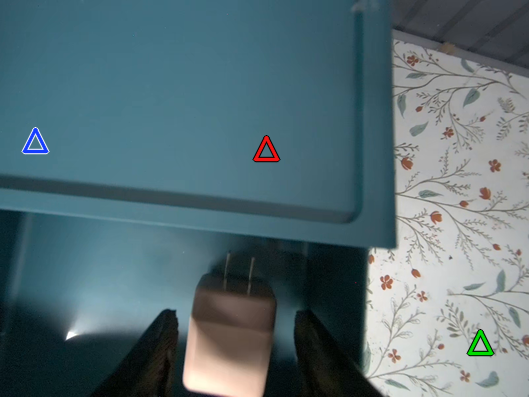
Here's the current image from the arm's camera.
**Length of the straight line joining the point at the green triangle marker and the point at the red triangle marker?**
15.1 inches

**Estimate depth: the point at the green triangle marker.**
11.8 inches

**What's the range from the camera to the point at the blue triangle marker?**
2.8 inches

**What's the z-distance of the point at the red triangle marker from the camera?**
3.1 inches

